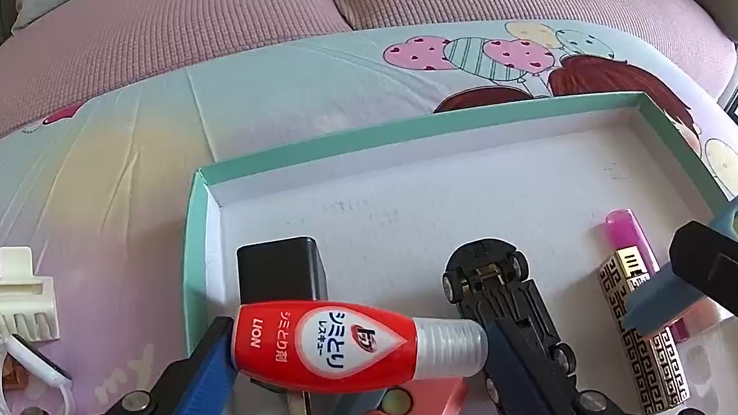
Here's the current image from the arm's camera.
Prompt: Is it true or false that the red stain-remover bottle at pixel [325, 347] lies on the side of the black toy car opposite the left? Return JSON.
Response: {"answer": "false"}

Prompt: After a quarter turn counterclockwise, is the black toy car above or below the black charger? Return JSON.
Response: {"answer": "above"}

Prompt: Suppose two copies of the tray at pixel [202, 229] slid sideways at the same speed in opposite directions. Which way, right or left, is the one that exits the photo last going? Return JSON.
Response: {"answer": "right"}

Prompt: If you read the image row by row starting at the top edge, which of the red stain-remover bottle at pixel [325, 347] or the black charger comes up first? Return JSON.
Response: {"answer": "the black charger"}

